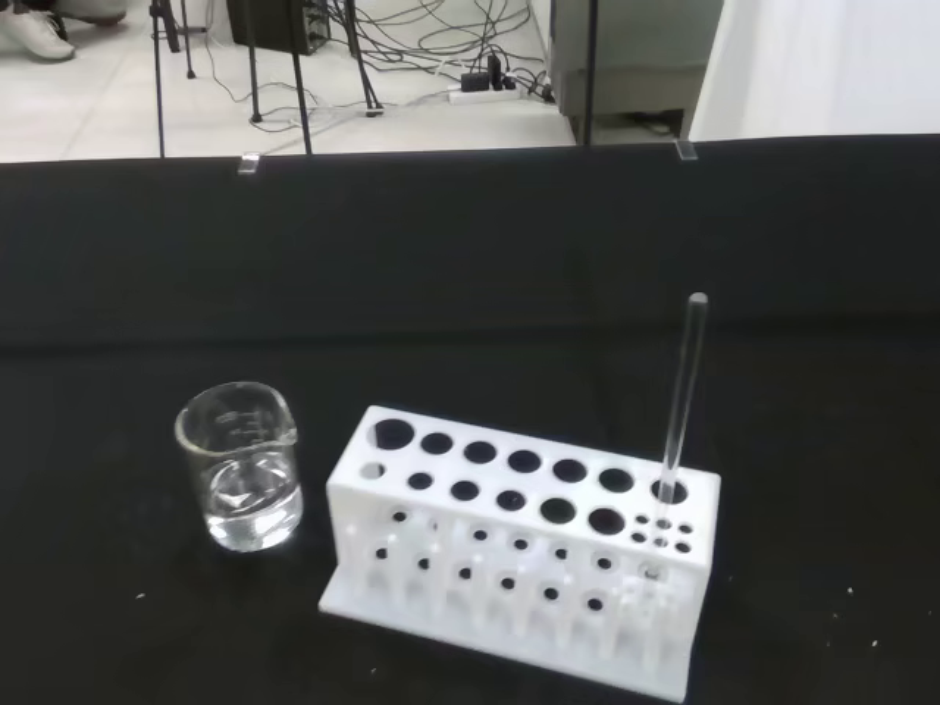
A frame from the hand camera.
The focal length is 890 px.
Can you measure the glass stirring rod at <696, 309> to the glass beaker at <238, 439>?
around 34.3 cm

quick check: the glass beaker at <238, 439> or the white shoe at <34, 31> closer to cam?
the glass beaker

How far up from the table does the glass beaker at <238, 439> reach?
around 9.2 cm

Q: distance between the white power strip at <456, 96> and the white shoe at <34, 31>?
around 144.4 cm

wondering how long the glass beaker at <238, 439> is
around 11.2 cm

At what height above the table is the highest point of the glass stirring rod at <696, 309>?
around 24.6 cm

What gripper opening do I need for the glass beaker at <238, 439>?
around 6.4 cm

